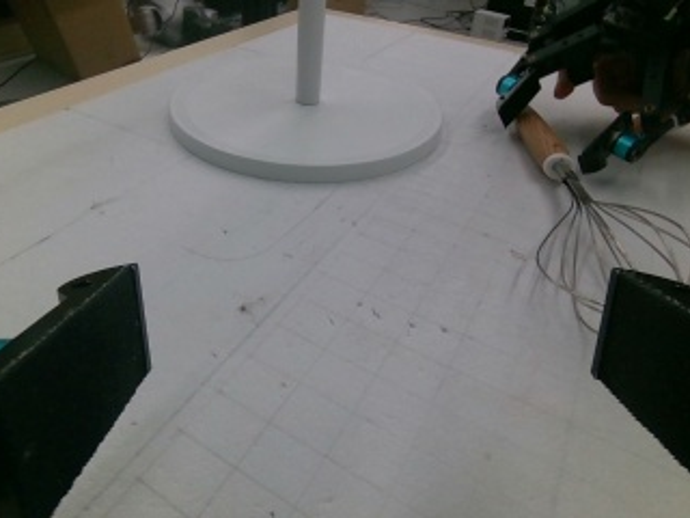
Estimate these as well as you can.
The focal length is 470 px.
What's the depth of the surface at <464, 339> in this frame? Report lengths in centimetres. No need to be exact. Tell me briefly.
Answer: I'd estimate 21 centimeters.
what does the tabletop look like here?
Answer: it's a white surface with faint grid lines and some dark smudges and scuffs.
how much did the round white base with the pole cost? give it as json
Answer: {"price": null, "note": "can't tell from the photo"}
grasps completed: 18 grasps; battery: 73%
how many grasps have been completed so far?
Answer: 18 grasps
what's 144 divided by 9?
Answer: 144 divided by 9 is 16.
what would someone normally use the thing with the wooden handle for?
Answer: beating eggs or mixing batter
